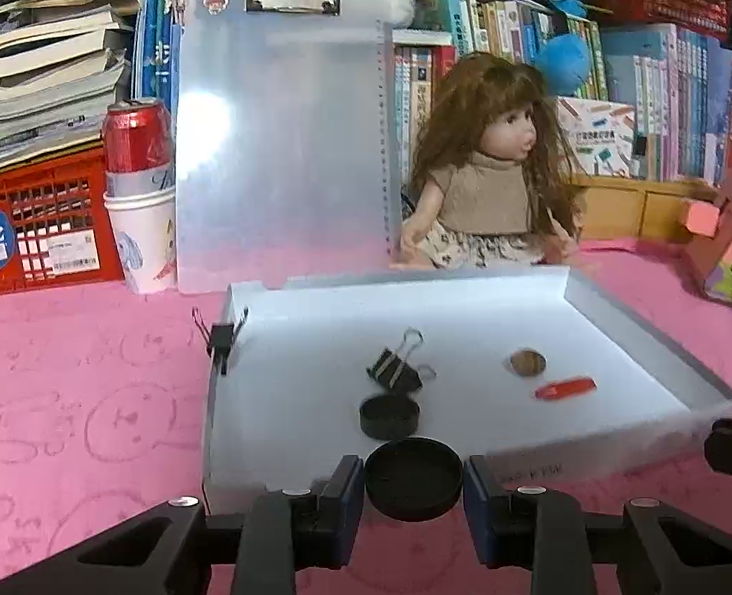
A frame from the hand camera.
> Say whether pixel (262, 16) sits closer to the lens than the black cap at (414, 479) does. Answer yes or no.
no
> If I drew a straight line from the black cap at (414, 479) to pixel (28, 234), how long would it be?
My estimate is 52.2 cm.
> Can you measure pixel (469, 218) to pixel (463, 154)?
About 6.7 cm.
